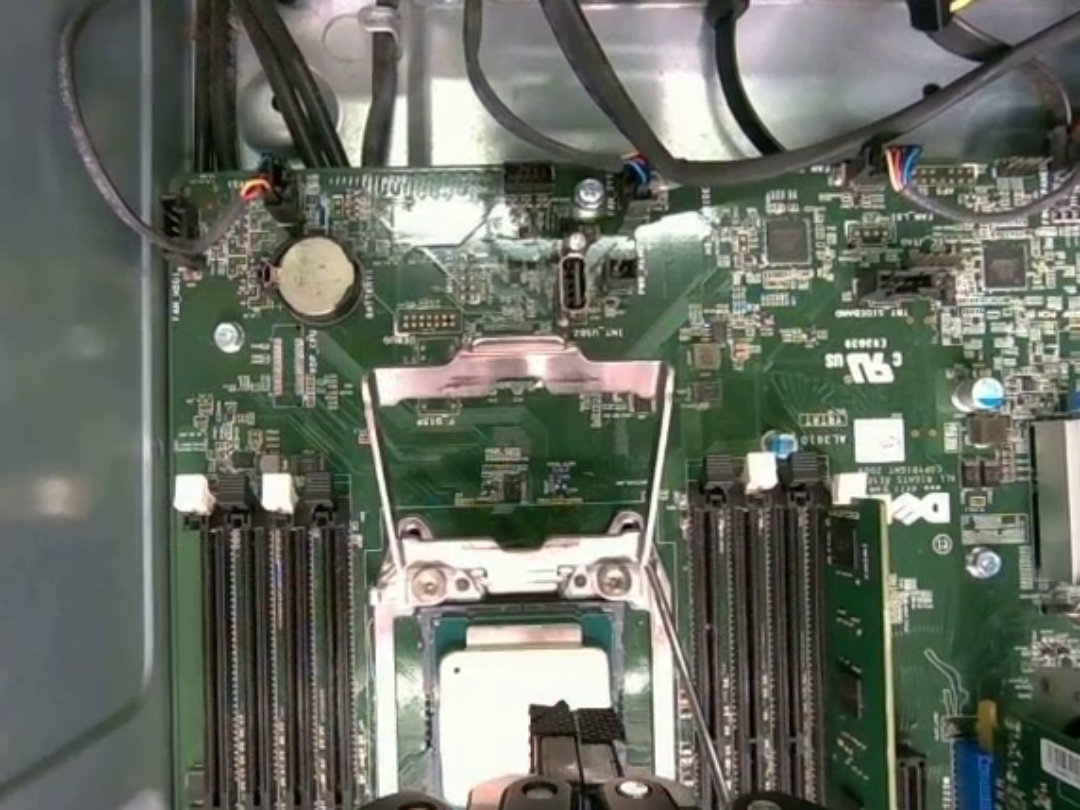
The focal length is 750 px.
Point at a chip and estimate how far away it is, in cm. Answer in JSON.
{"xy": [1003, 255], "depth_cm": 19.6}
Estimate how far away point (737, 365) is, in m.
0.195
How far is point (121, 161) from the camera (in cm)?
17.7
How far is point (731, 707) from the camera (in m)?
0.190
